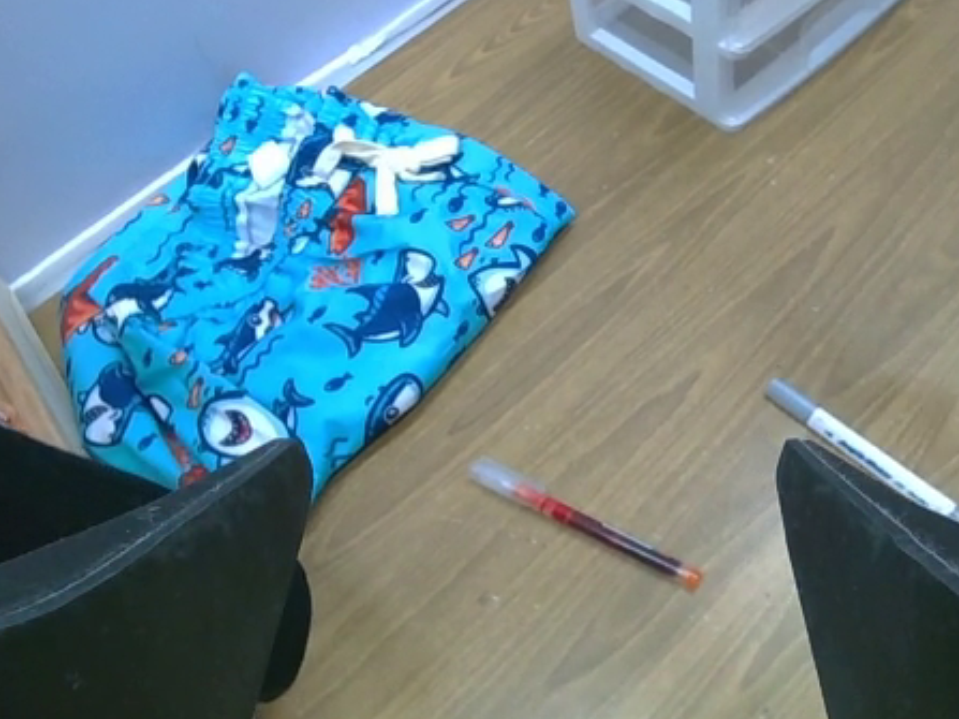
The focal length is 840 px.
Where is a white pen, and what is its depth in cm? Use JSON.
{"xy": [788, 398], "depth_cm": 47.5}
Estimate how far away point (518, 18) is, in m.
0.69
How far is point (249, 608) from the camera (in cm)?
12.5
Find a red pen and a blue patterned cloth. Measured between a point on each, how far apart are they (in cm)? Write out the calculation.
Red pen: pixel (488, 473), depth ~ 47.7 cm
Blue patterned cloth: pixel (297, 290), depth ~ 52.0 cm
Difference across the image ~ 16.3 cm
Depth difference = 52.0 - 47.7 = 4.3 cm
Total distance = sqrt(difference across the image**2 + depth difference**2) = sqrt(16.3**2 + 4.3**2) = 16.9 cm
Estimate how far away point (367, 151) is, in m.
0.56
